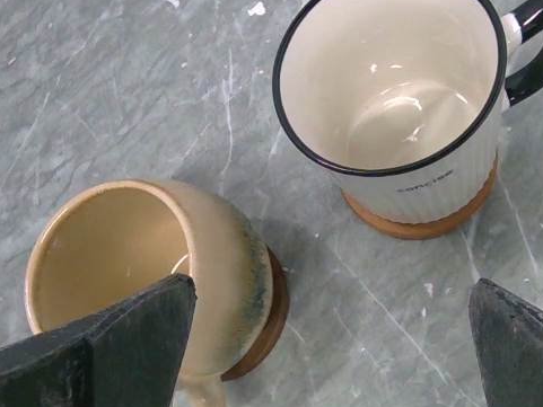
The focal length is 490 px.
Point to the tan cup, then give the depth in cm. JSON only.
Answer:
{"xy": [142, 263], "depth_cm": 27.8}

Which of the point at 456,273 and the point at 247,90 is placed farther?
the point at 247,90

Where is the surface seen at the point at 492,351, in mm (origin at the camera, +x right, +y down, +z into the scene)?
(56, 38, 115)

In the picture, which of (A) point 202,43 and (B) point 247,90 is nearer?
(B) point 247,90

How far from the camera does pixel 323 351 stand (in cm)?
26.5

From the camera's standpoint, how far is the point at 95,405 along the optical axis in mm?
97

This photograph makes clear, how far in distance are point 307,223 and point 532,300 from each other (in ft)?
0.430

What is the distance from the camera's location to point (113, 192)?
233 mm

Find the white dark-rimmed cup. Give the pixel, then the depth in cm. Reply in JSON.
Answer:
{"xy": [396, 77], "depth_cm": 23.3}

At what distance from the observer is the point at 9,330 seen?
356 mm

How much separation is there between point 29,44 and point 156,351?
377mm

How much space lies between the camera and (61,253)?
0.788 ft

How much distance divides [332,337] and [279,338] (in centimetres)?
3.2

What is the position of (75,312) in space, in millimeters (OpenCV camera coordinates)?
(-91, 52, 243)

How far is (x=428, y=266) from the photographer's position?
0.254 m

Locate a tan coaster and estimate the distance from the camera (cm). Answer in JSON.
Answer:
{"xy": [425, 221], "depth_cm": 23.7}

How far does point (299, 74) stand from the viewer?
208 millimetres

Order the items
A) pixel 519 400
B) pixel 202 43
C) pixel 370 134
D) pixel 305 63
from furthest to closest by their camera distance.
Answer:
pixel 202 43
pixel 370 134
pixel 305 63
pixel 519 400

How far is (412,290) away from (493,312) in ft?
0.467

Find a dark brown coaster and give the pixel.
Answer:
[274,317]

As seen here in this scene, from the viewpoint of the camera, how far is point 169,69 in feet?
1.186
